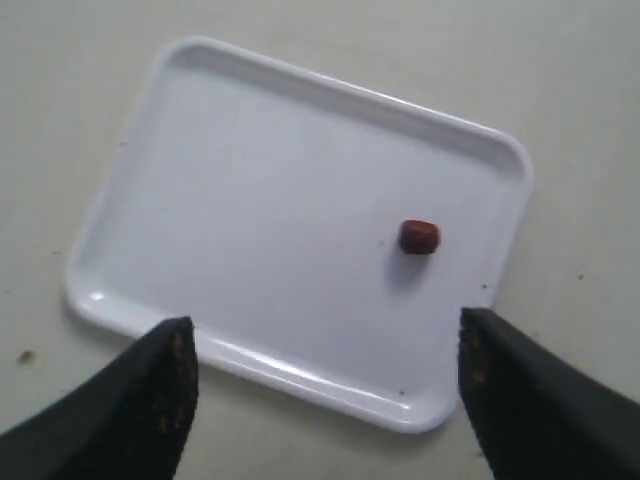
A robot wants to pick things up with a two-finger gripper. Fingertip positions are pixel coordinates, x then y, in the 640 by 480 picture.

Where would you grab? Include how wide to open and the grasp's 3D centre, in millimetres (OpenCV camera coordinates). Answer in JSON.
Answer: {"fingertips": [[404, 202], [432, 271]], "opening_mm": 47, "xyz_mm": [64, 12, 313]}

